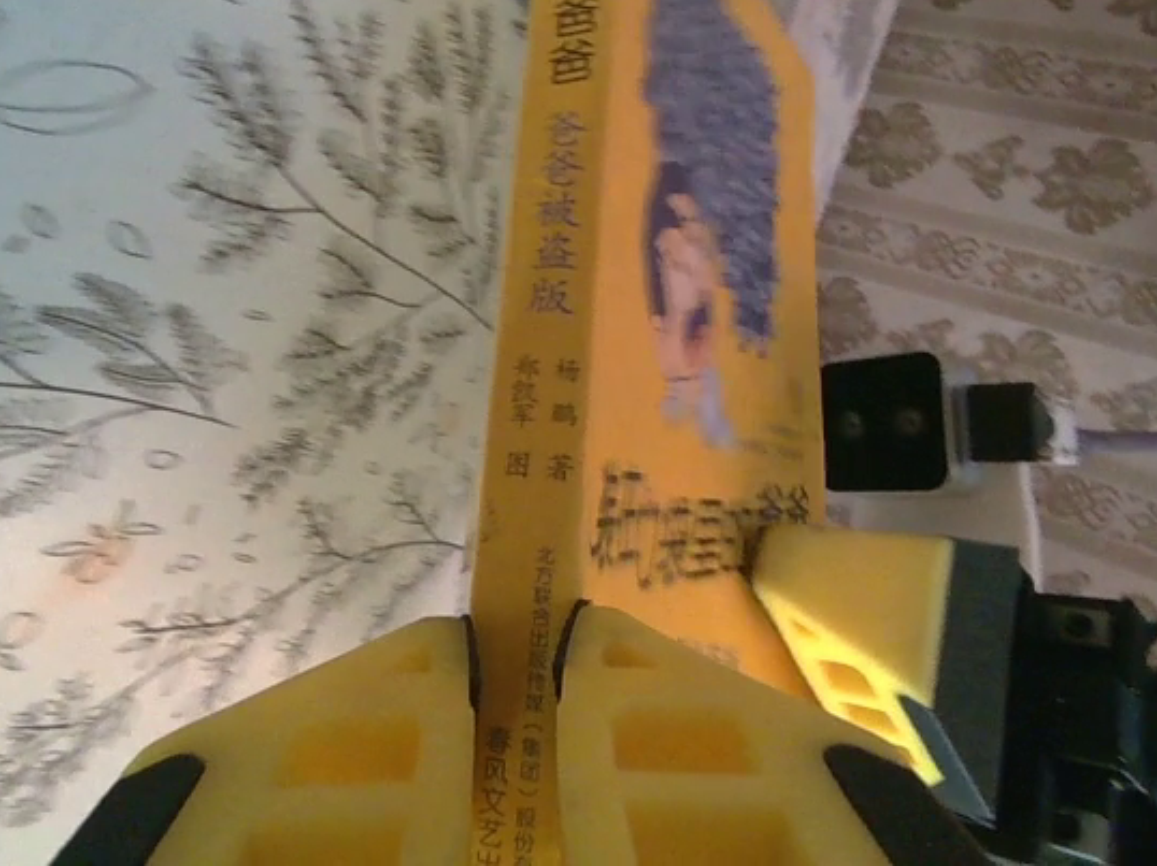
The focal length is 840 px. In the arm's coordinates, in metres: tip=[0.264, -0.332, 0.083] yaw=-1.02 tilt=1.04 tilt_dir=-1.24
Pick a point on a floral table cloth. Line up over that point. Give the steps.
Floral table cloth: pixel (160, 102)
Going straight down, the gripper lands at: (111, 449)
Error right in the picture ≈ 0.023 m
Error up in the picture ≈ 0.046 m
Picture right, in the arm's axes = (cos(yaw), sin(yaw)) = (cos(-1.02), sin(-1.02)) = (0.523, -0.852)
Picture up, in the arm's axes = (-sin(yaw), cos(yaw)) = (0.852, 0.523)
Move = error right × picture right + error up × picture up = 0.023 × (0.523, -0.852) + 0.046 × (0.852, 0.523) = (0.051, 0.004) m
Target = tip + move = (0.264, -0.332) + (0.051, 0.004) = (0.315, -0.328) m
Length of the move = √(0.051² + 0.004²) = 0.051 m
Already lined up (within 0.02 m)? 0.051 ≥ 0.02, so no
